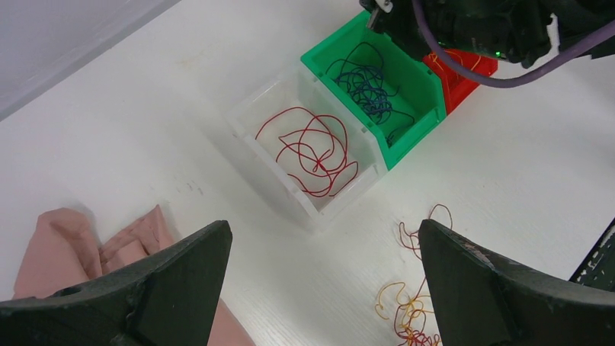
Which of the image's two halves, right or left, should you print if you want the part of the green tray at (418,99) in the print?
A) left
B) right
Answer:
B)
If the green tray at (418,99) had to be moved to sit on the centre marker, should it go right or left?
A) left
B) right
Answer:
A)
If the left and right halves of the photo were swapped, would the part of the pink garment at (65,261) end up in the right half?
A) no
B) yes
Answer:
B)
